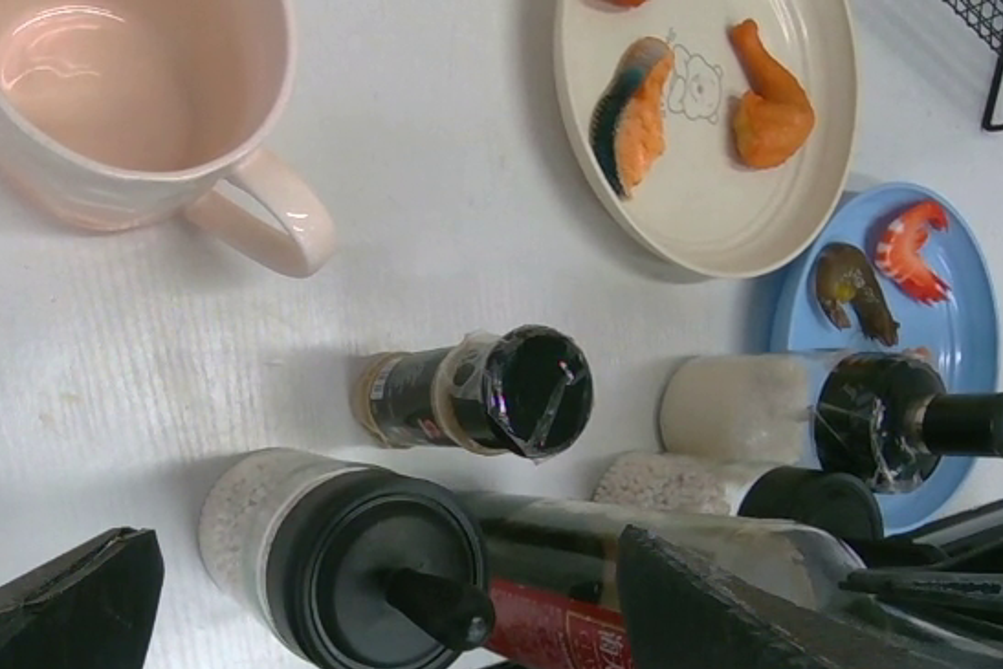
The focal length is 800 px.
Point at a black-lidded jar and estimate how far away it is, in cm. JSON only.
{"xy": [340, 545], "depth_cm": 21.2}
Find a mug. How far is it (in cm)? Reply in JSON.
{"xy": [125, 92], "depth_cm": 28.0}
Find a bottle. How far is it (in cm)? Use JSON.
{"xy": [875, 426], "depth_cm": 31.6}
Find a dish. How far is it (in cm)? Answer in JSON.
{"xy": [950, 329], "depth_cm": 49.8}
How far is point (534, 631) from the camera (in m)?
0.264
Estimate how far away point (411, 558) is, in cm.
22.0
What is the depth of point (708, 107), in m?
0.405
